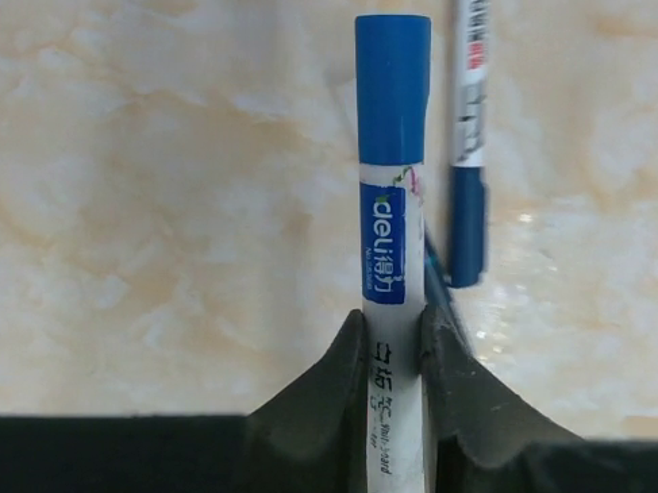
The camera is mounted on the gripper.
the small blue pen cap at x=392, y=35 est. width ... 15 millimetres
the small blue pen cap at x=392, y=35 distance from viewpoint ... 119 millimetres
the small blue pen cap at x=392, y=35 length estimate ... 30 millimetres
